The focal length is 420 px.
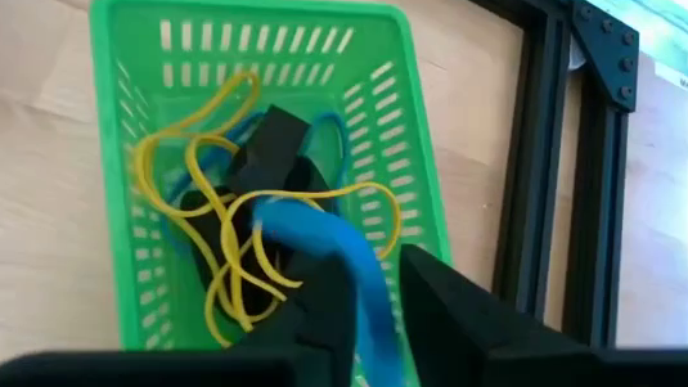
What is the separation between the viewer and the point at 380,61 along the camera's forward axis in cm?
17.9

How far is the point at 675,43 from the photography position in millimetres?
1739

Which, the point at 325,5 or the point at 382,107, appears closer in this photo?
the point at 325,5

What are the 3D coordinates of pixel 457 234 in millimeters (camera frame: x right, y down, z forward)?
(62, 23, 230)

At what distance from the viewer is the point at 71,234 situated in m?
0.164

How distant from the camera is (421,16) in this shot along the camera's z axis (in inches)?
9.55

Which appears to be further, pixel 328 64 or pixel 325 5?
pixel 328 64

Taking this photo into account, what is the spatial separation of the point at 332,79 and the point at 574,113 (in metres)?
0.169

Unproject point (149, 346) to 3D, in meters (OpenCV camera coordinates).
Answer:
(-0.059, 0.047, 0.126)

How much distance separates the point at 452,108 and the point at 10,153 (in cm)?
21.0

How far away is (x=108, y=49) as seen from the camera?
12.6 centimetres

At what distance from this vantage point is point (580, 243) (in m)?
0.247

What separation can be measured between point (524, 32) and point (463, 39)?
0.161 ft

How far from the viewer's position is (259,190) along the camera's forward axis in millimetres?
159

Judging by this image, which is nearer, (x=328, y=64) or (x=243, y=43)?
(x=243, y=43)

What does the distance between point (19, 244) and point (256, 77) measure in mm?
113

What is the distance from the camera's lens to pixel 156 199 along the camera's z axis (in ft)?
0.451

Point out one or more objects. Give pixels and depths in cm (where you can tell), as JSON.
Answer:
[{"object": "held stretch", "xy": [363, 304]}, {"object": "black binder clip", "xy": [274, 149], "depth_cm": 17.3}, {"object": "blue rubber band", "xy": [320, 241]}, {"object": "green basket", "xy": [253, 40], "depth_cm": 16.2}]
